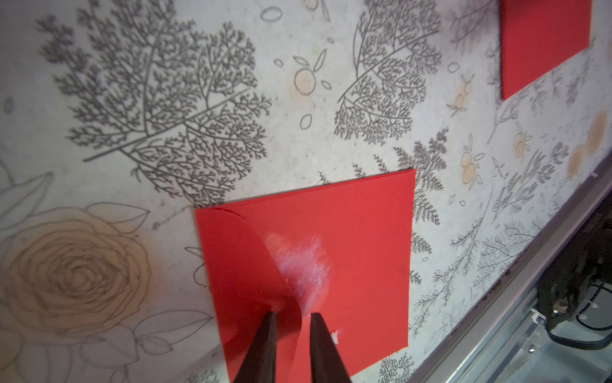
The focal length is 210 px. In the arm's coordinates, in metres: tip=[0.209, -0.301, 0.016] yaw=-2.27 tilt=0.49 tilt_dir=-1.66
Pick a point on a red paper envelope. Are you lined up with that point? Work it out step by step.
Red paper envelope: at (304, 251)
Going straight down, the gripper lands at: (294, 312)
Offset right in the picture ≈ 0.006 m
Offset up in the picture ≈ 0.027 m
Picture right, in the arm's axes = (cos(yaw), sin(yaw)) = (cos(-2.27), sin(-2.27)) = (-0.644, -0.765)
Picture up, in the arm's axes = (-sin(yaw), cos(yaw)) = (0.765, -0.644)
Move = offset right · picture right + offset up · picture up = 0.006 · (-0.644, -0.765) + 0.027 · (0.765, -0.644) = (0.017, -0.022) m
Target = tip + move = (0.209, -0.301) + (0.017, -0.022) = (0.226, -0.323) m
Length of the move = √(0.017² + (-0.022)²) = 0.028 m
Lined up (within 0.02 m)? 0.028 ≥ 0.02, so no
